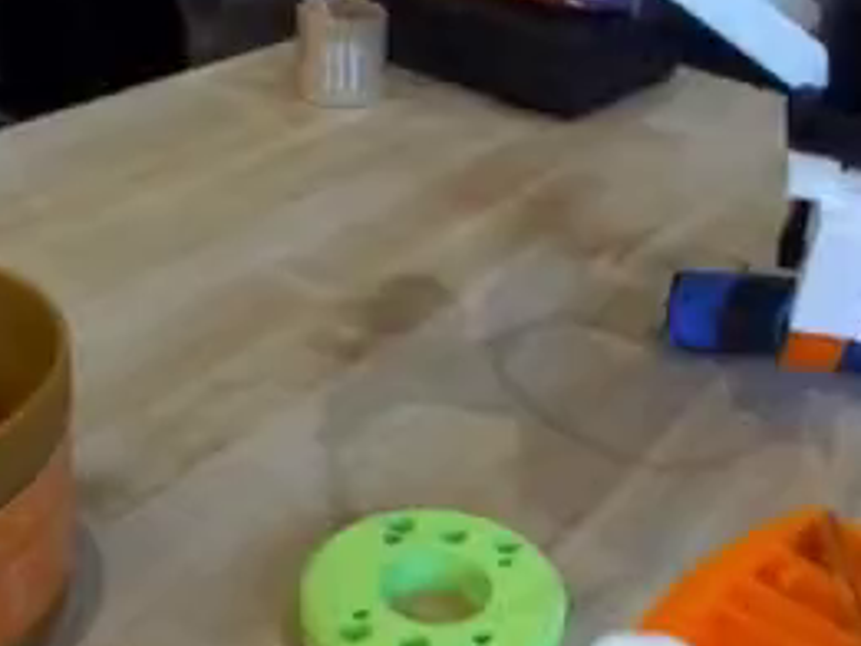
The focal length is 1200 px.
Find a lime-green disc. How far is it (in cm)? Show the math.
Pixel: (430, 588)
Endpoints: (301, 616), (565, 616)
Size in the image = 565 - 301 = 264 px
True size ~ 8.5 cm
Distance = focal length * true size / size in the image = 1200 * 8.5 / 264 = 38.6 cm
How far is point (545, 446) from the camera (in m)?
0.51
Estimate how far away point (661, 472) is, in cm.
50.6
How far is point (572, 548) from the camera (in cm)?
45.7
